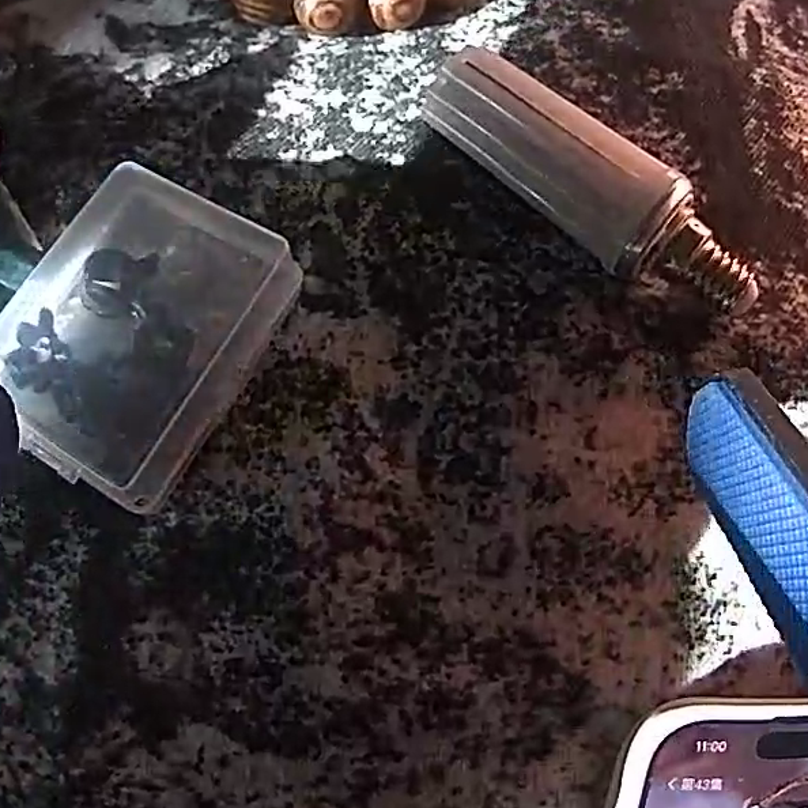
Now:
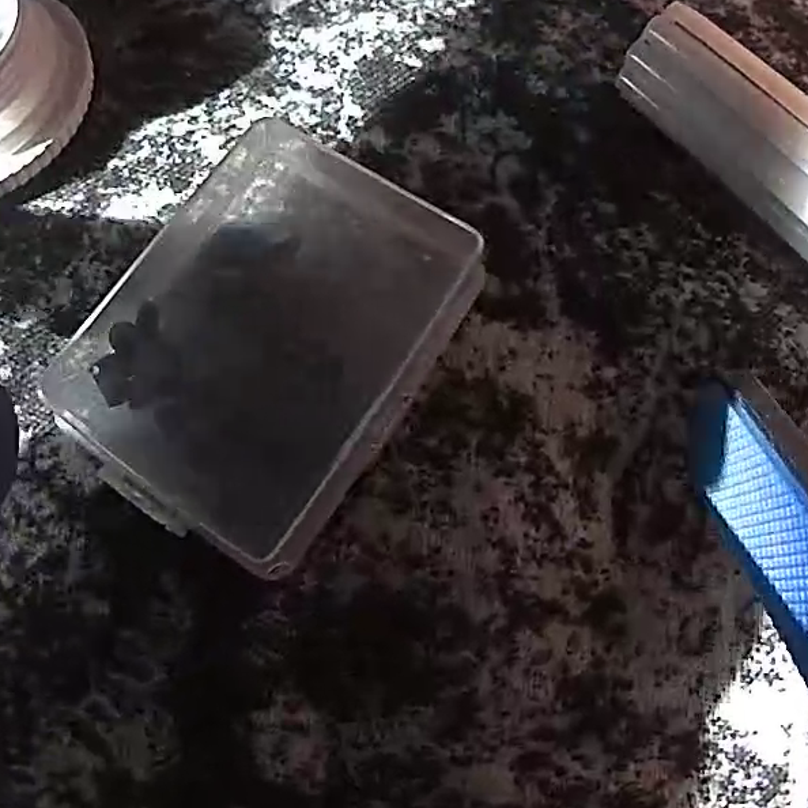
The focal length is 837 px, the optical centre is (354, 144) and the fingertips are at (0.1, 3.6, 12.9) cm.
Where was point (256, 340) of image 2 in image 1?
[127, 332]
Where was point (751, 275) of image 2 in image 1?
[542, 265]
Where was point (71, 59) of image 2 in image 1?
out of view
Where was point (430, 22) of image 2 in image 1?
[274, 78]
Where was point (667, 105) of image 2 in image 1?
[465, 132]
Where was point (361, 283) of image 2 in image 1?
[198, 283]
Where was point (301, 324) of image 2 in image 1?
[160, 319]
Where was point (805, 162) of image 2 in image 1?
[581, 170]
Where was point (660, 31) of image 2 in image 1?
[454, 72]
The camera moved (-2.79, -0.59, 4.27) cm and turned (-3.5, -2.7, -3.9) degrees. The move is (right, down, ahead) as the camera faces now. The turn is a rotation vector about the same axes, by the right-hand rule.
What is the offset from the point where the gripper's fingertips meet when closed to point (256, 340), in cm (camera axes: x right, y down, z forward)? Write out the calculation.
Match in image 1: (127, 332)
Lens distortion: too large to triangulate
Depth by eye ≈ 12.9 cm
Right of the camera = (x - centre x) * depth / focal length = (256 - 354) * 12.9 / 837 = -1.5 cm
Down from the camera = (y - centre y) * depth / focal length = (340 - 144) * 12.9 / 837 = 3.0 cm
From the fingertips = (right, down, depth) - fingertips = (-1.5, 3.0, 12.9) - (0.1, 3.6, 12.9) = (-1.6, -0.6, 0.0) cm
Would closing now pinch that exact spot? yes
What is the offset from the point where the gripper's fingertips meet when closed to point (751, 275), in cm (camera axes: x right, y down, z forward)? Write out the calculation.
Match in image 1: (542, 265)
Lens distortion: too large to triangulate
Depth by eye ≈ 15.7 cm
Right of the camera ≈ 8.2 cm
Down from the camera ≈ 2.7 cm
From the fingertips = (right, down, depth) - fingertips = (8.2, 2.7, 15.7) - (0.1, 3.6, 12.9) = (8.1, -0.9, 2.8) cm
Would closing now pinch that exact spot? no
